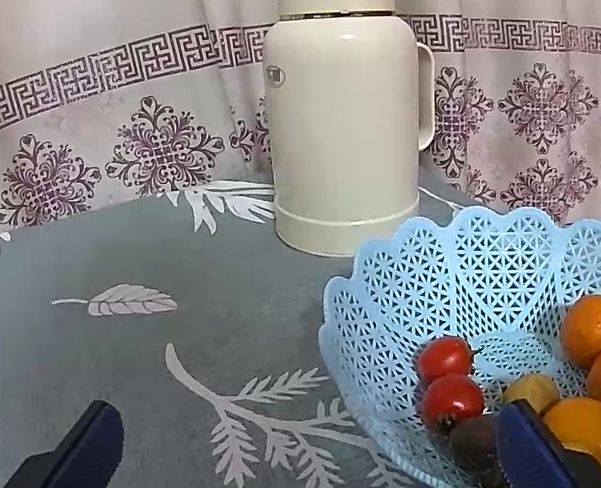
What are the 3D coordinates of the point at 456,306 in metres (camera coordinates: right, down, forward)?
(0.093, 0.036, 0.264)

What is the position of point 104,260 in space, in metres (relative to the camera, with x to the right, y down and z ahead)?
(-0.169, 0.013, 0.379)

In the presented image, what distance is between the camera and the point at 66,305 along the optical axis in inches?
12.61

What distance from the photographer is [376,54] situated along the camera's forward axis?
12.13 inches

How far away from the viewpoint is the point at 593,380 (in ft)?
0.615

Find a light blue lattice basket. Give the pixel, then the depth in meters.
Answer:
[470, 272], 0.272 meters

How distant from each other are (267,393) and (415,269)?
0.110 m

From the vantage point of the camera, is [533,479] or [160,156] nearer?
[533,479]

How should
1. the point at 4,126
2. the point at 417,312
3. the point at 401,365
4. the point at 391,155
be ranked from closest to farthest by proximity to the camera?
the point at 401,365
the point at 417,312
the point at 391,155
the point at 4,126

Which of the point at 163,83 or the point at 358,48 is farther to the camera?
the point at 163,83

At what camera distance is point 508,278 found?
27.1cm

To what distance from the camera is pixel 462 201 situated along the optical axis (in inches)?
17.47

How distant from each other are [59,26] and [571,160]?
2.857ft

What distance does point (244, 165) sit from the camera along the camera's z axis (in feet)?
1.839

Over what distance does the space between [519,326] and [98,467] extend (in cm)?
24.7

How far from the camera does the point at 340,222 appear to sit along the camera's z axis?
1.156ft

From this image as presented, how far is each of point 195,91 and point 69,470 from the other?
492 millimetres

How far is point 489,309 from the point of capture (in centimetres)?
26.5

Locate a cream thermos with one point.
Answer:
(345, 98)

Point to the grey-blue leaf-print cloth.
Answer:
[175, 386]
